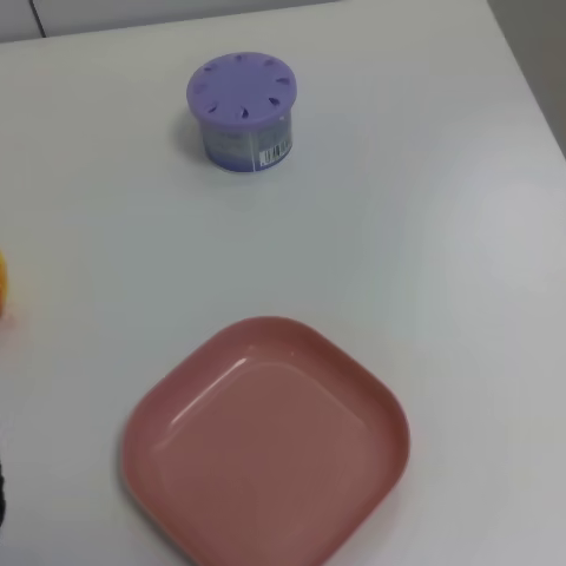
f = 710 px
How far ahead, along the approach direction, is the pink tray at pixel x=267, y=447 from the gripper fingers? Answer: About 0.225 meters
